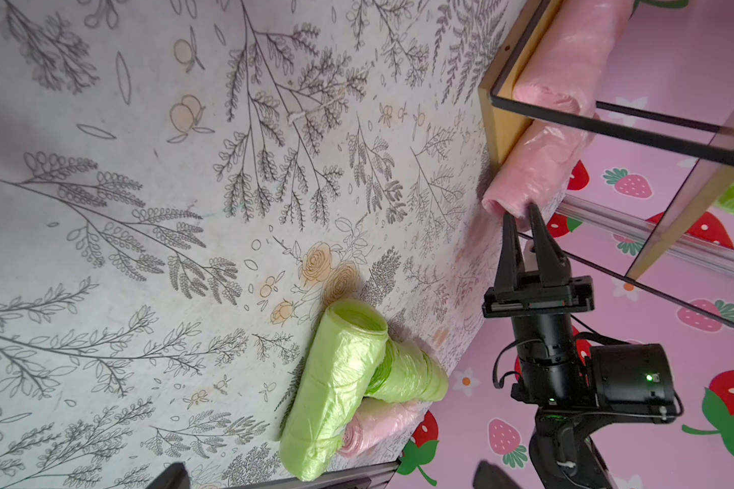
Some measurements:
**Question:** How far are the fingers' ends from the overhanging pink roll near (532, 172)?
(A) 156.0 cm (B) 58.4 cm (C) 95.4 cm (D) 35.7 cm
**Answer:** (D) 35.7 cm

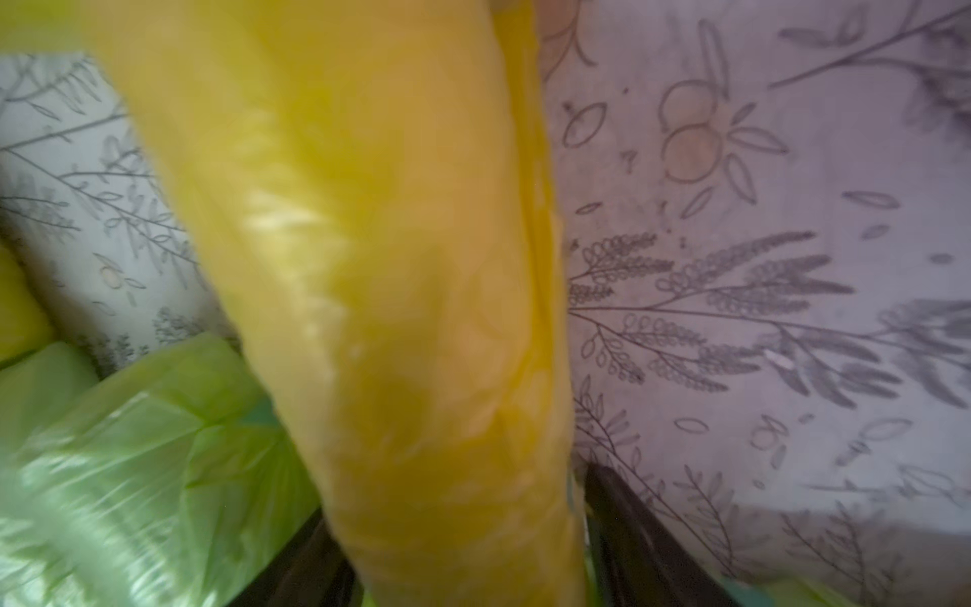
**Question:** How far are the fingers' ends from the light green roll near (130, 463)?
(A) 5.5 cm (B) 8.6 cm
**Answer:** (B) 8.6 cm

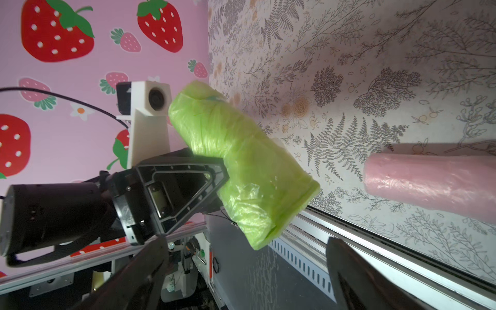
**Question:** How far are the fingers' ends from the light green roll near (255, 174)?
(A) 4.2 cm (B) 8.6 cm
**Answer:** (A) 4.2 cm

